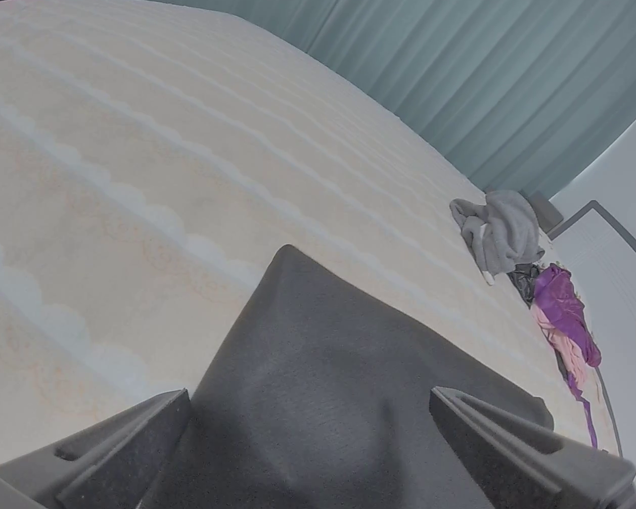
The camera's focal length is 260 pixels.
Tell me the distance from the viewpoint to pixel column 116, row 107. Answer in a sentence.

The camera is separated from pixel column 116, row 107 by 16.8 cm.

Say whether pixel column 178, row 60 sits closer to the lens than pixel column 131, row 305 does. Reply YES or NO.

NO

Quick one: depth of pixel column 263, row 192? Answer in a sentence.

By my estimate, pixel column 263, row 192 is 19.9 cm from the camera.

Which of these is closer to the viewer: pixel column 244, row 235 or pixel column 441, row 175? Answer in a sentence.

Of the two, pixel column 244, row 235 and pixel column 441, row 175, the one nearest the camera is pixel column 244, row 235.

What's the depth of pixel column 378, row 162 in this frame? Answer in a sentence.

Pixel column 378, row 162 appears at a camera distance of 41.0 cm.

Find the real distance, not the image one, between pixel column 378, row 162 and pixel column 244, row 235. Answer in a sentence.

The straight-line distance between pixel column 378, row 162 and pixel column 244, row 235 is 31.8 cm.

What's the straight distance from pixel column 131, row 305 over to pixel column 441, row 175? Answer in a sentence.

Measured in 3D, the distance from pixel column 131, row 305 to pixel column 441, row 175 is 77.6 cm.

